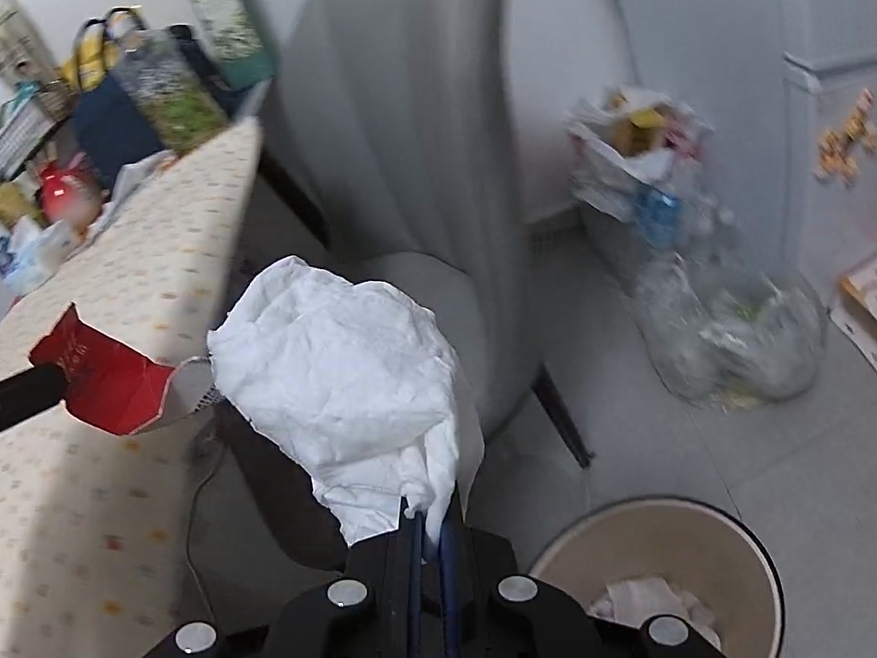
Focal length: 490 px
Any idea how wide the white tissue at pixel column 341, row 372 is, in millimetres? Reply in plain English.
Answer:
A gripper closing on the white tissue at pixel column 341, row 372 needs an opening of about 50mm.
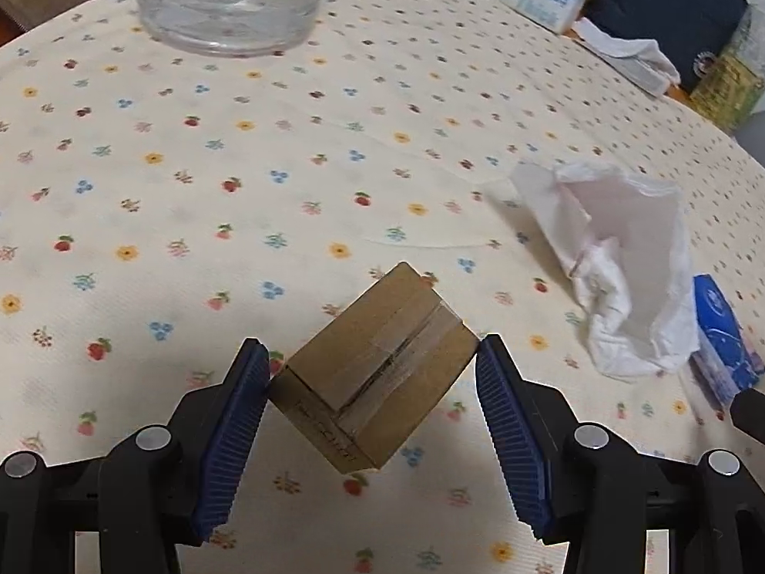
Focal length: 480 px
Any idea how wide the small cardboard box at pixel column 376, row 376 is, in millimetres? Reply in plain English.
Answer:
A gripper closing on the small cardboard box at pixel column 376, row 376 needs an opening of about 32mm.
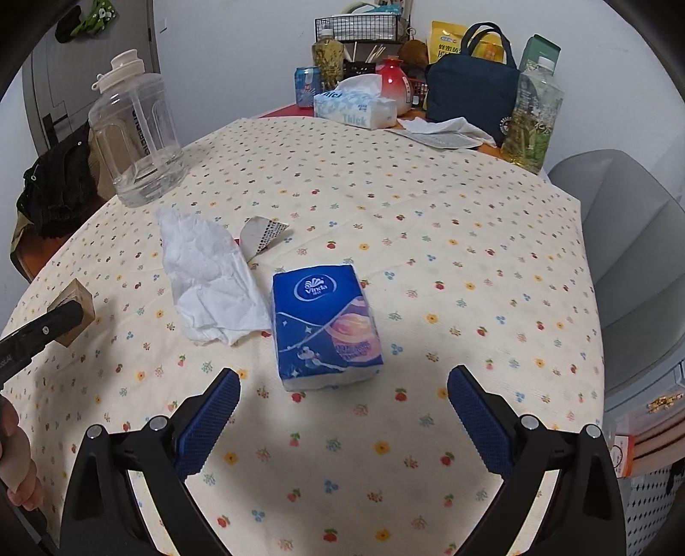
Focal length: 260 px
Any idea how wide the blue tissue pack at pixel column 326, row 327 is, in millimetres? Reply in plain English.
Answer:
A gripper closing on the blue tissue pack at pixel column 326, row 327 needs an opening of about 55mm.
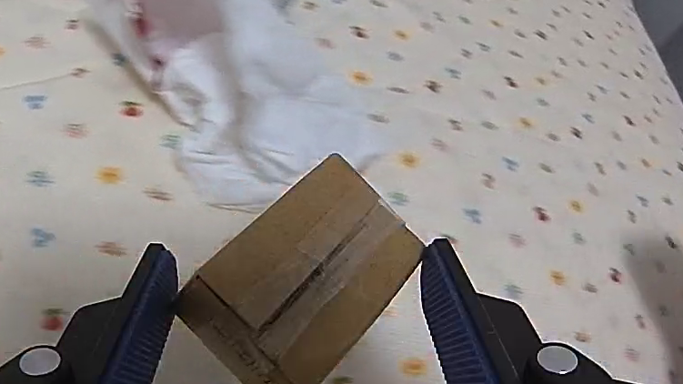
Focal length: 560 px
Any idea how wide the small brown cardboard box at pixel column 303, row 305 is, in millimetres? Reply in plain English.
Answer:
A gripper closing on the small brown cardboard box at pixel column 303, row 305 needs an opening of about 32mm.
